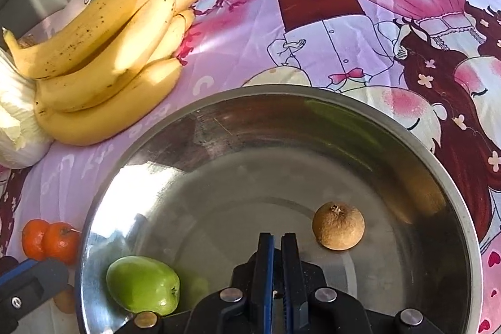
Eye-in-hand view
how wide would u say the brown longan is
Reply in plain English.
Just about 1.1 inches.

Estimate how far the small brown fruit at pixel 67,301 lies from the green fruit at pixel 143,285 in the physical scene. Reply in plain English.
3.9 inches

How far does the camera sit from the green fruit at pixel 143,285? Reply in plain English.
Close to 5.2 inches.

Estimate the camera's range to the steel bowl. Reply in plain English.
6.7 inches.

